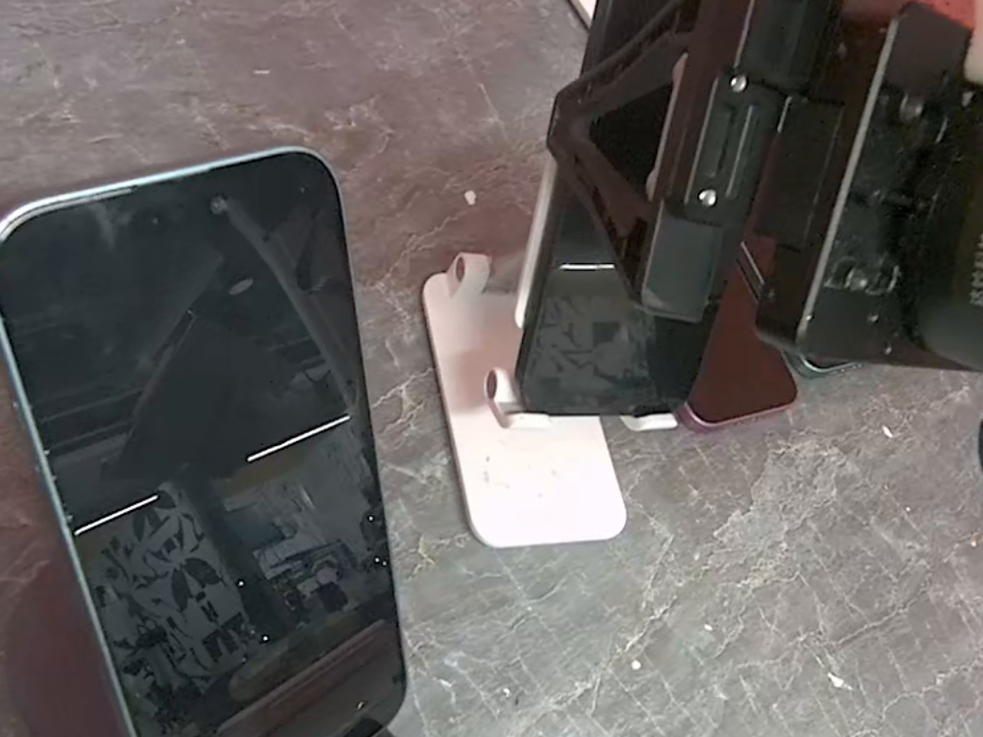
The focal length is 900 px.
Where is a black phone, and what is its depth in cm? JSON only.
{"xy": [170, 286], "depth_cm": 16.7}
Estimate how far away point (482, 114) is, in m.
0.423
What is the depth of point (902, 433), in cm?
45.5
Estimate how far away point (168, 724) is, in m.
0.195
